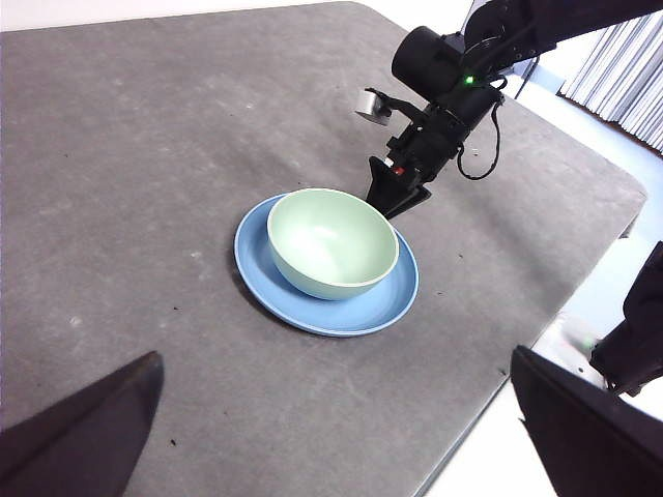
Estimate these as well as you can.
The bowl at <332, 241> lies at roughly 54.1 cm from the camera.
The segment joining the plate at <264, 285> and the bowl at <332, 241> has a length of 10.7 cm.
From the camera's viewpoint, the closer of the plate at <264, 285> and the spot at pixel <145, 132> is the plate at <264, 285>.
